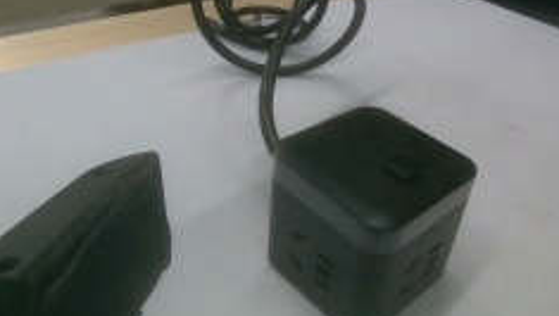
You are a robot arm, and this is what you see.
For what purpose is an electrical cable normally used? Carrying electrical power
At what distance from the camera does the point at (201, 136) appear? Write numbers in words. twenty-nine centimetres
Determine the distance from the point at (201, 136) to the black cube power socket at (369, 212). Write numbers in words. fifteen centimetres
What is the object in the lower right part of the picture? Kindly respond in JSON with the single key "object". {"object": "black cube power socket"}
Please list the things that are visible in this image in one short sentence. A black cube-shaped power socket with a coiled dark cable rests on a pale surface, with a dark gripper part at the left and a light wood-coloured area behind.
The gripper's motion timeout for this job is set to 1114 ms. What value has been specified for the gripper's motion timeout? 1114 ms
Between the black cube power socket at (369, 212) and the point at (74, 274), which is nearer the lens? the point at (74, 274)
